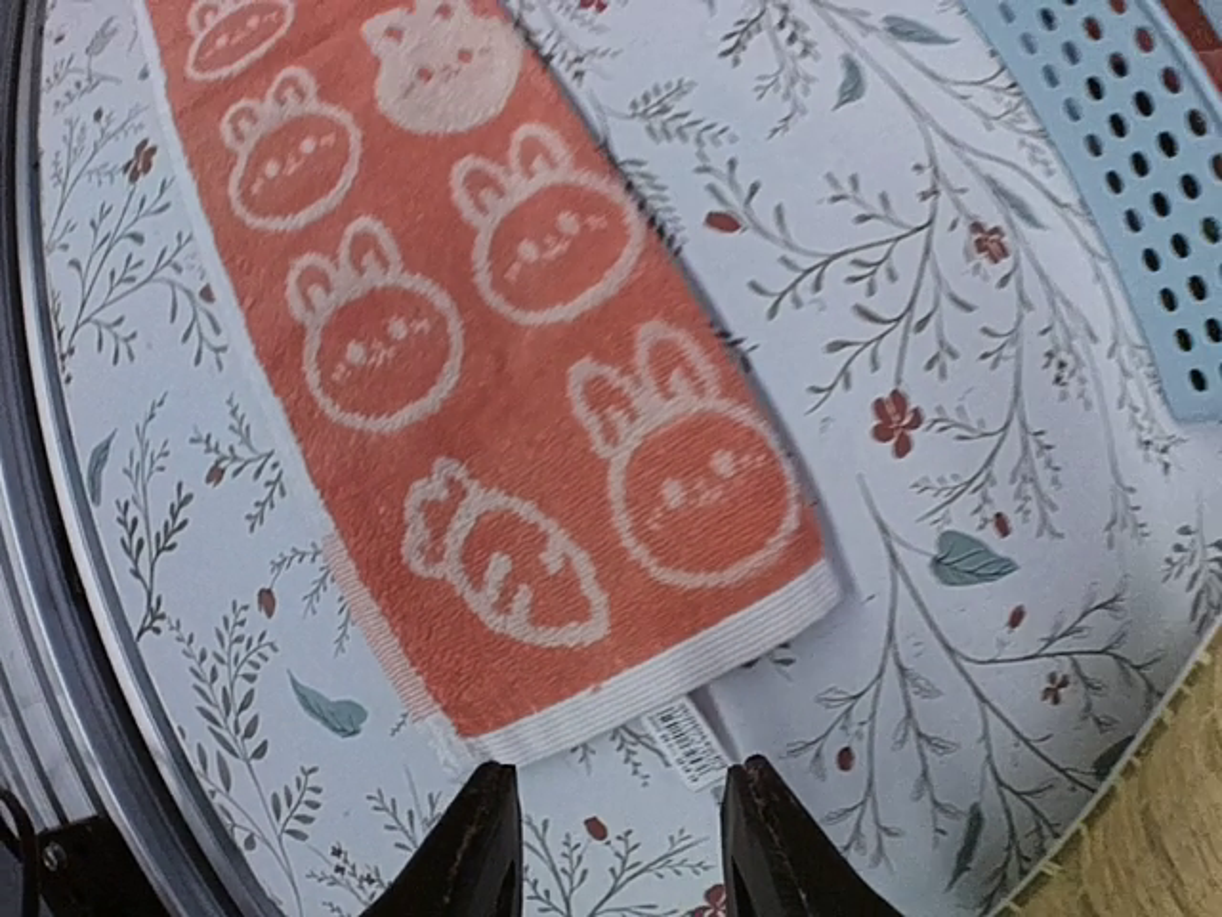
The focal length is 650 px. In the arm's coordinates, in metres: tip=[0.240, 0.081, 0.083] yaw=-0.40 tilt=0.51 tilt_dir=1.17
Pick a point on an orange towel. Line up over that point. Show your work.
Orange towel: at (554, 478)
Going straight down, the gripper lands at: (621, 672)
Offset right in the picture ≈ -0.016 m
Offset up in the picture ≈ 0.052 m
Picture right, in the arm's axes = (cos(yaw), sin(yaw)) = (cos(-0.40), sin(-0.40)) = (0.921, -0.389)
Picture up, in the arm's axes = (-sin(yaw), cos(yaw)) = (0.389, 0.921)
Move = offset right × picture right + offset up × picture up = -0.016 × (0.921, -0.389) + 0.052 × (0.389, 0.921) = (0.005, 0.054) m
New position = tip + move = (0.240, 0.081) + (0.005, 0.054) = (0.245, 0.135) m
Length of the move = √(0.005² + 0.054²) = 0.054 m
Lined up already (within 0.02 m)? 0.054 ≥ 0.02, so no
